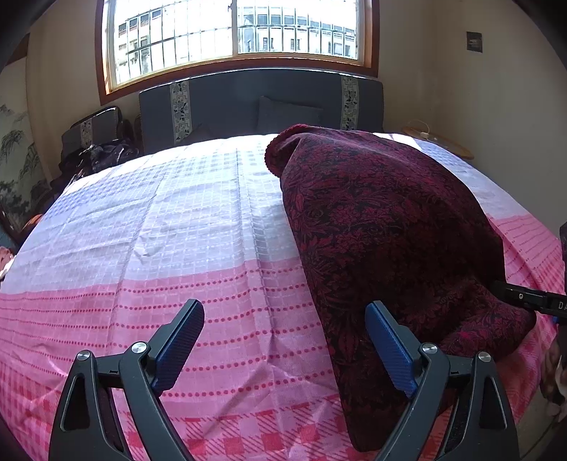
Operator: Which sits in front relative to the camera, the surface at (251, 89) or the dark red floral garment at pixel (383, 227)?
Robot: the dark red floral garment at pixel (383, 227)
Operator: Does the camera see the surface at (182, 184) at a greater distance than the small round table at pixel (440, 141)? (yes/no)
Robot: no
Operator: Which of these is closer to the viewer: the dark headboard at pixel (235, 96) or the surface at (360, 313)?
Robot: the surface at (360, 313)
